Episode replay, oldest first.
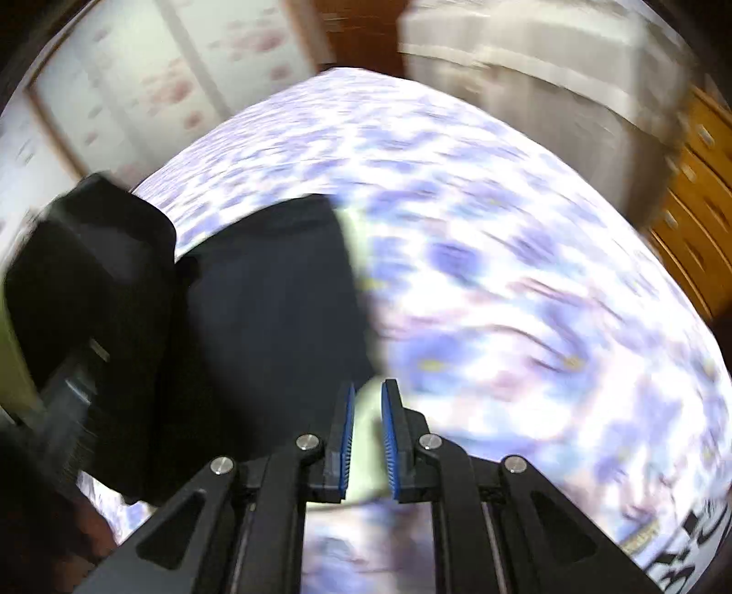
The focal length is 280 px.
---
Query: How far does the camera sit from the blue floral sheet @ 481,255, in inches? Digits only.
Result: 8.2
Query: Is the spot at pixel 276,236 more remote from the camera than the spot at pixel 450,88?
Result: No
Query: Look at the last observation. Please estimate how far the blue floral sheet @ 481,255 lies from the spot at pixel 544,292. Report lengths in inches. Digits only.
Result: 2.3
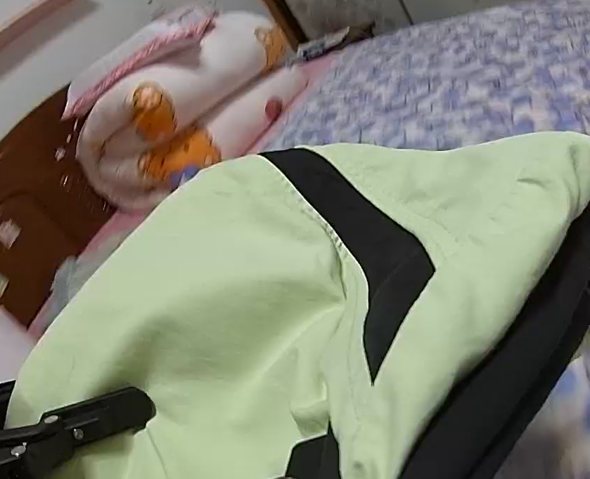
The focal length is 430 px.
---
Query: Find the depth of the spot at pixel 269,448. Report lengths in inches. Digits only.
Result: 5.4
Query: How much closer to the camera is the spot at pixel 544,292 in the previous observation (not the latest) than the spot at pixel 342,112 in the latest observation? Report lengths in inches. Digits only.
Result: 32.2
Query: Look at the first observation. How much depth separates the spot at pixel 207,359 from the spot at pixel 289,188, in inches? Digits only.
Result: 5.7
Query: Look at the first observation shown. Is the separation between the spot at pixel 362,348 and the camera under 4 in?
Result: No
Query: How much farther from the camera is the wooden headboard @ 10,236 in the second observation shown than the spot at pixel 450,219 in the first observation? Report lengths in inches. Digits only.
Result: 35.5
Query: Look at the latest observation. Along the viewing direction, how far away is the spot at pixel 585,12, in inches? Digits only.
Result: 31.0
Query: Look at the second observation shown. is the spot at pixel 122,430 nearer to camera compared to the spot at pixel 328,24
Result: Yes
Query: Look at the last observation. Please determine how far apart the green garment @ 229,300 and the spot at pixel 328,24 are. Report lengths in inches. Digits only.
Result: 90.6
